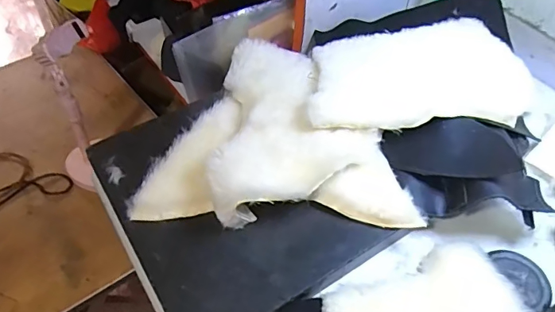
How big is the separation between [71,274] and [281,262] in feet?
1.334

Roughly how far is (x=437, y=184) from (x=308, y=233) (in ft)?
0.447

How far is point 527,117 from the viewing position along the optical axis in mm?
547

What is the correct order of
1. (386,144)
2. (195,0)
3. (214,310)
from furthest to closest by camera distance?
(195,0)
(386,144)
(214,310)

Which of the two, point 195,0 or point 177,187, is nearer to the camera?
point 177,187

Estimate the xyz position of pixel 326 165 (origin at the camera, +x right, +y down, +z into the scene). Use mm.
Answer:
(44, 9, 429)

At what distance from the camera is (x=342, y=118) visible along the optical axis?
1.477 ft

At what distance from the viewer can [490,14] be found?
55.6 cm

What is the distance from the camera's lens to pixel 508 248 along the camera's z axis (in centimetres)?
44.5

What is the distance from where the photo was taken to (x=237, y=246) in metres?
0.414

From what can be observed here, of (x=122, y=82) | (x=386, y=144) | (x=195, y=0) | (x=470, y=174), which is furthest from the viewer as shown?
(x=122, y=82)

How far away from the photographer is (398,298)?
0.388 meters

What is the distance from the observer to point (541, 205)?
1.388ft

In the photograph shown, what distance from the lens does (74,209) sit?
74.2 cm

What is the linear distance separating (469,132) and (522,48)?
240 millimetres

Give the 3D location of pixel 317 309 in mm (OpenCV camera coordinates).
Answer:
(34, 128, 392)

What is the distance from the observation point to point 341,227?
0.426 m

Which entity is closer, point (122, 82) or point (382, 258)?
point (382, 258)

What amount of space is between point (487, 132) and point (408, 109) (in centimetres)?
7.5

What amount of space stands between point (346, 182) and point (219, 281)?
0.145m

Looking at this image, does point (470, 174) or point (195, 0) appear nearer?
point (470, 174)

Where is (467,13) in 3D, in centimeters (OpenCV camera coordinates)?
(21.8, -16.5, 54.5)

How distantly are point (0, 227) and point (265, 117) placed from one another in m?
0.500
